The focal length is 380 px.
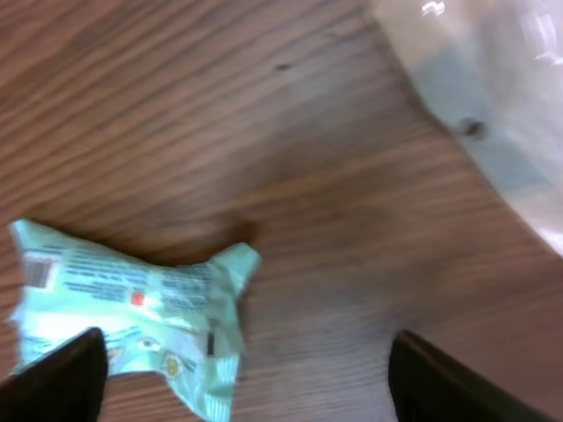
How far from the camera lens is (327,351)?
7.79 inches

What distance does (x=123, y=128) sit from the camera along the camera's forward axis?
0.183 metres

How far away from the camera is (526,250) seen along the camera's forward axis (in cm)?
18.5

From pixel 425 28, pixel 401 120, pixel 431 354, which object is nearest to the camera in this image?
pixel 431 354

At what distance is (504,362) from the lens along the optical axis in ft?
0.637

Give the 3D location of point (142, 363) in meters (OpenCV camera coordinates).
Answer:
(-0.068, 0.075, 0.181)

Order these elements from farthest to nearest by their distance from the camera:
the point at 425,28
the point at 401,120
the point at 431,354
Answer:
1. the point at 401,120
2. the point at 425,28
3. the point at 431,354

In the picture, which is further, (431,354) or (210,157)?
(210,157)

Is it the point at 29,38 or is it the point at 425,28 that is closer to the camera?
the point at 425,28

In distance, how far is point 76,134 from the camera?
0.185 metres

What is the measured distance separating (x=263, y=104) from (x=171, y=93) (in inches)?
1.77

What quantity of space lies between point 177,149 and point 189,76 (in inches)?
1.38

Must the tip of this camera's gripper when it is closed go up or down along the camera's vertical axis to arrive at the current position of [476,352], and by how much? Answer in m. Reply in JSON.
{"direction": "down", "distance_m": 0.034}

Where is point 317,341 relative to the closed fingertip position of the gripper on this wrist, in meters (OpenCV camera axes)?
(0.027, 0.032, 0.103)

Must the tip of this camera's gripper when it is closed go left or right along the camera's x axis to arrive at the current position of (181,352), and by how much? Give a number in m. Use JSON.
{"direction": "left", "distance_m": 0.036}

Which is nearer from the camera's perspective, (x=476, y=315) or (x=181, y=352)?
(x=181, y=352)

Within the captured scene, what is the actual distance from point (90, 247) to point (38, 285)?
0.028 m

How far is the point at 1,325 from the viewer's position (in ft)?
0.678

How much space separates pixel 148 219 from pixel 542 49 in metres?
0.175

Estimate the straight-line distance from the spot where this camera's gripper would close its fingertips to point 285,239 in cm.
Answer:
9.7

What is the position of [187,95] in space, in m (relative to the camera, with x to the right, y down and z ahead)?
(-0.046, -0.056, 0.179)

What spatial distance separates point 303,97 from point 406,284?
0.334 ft

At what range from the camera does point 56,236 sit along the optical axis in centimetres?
18.3

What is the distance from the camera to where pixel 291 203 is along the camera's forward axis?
185 mm

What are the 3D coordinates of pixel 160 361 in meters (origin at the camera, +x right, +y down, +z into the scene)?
(-0.058, 0.072, 0.176)

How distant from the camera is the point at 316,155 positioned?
0.181 metres

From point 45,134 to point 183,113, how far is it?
76 millimetres
